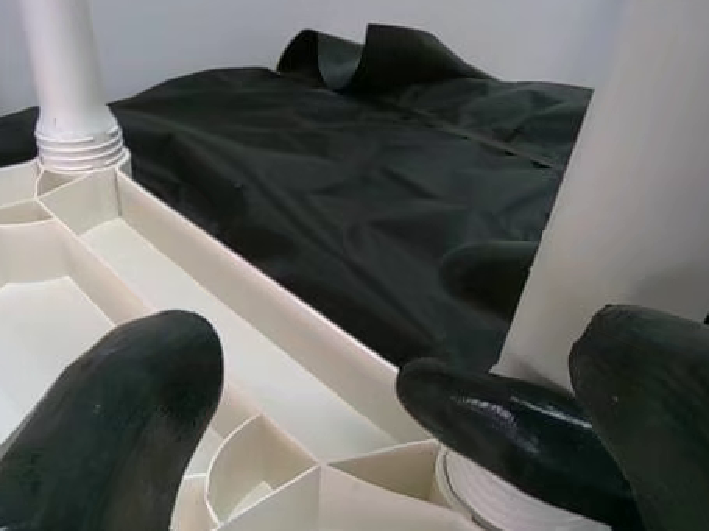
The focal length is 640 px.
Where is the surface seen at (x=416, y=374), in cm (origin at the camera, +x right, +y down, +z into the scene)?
(1.7, 3.0, 17.1)

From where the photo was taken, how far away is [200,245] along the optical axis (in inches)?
13.99

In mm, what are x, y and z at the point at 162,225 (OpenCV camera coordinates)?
(-115, -24, 381)

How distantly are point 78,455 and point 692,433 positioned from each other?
0.066 meters

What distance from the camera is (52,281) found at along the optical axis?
361mm

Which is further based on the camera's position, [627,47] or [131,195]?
[131,195]

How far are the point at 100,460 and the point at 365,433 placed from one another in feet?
0.713

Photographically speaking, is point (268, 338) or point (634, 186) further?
point (268, 338)

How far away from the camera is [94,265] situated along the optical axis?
33.6 centimetres

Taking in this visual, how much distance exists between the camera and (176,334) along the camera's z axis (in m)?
0.088

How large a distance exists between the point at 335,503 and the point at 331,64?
0.598m

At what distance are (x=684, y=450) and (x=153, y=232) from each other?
14.11 inches

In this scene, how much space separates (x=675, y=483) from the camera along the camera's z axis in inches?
2.90

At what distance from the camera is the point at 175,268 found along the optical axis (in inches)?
14.61

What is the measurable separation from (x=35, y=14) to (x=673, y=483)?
16.17 inches

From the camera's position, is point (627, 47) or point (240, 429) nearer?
point (627, 47)

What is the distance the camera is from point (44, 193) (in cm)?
38.7

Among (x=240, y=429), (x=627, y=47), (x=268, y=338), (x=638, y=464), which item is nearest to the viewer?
(x=638, y=464)

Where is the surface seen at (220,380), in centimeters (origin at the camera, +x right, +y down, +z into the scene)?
(-2.1, 1.8, 9.9)

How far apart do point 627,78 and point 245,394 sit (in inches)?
7.57

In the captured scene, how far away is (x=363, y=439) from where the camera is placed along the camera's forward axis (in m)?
0.268

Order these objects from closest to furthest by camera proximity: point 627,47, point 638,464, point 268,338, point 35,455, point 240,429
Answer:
point 35,455 → point 638,464 → point 627,47 → point 240,429 → point 268,338

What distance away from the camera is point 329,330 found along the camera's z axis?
28.6 centimetres
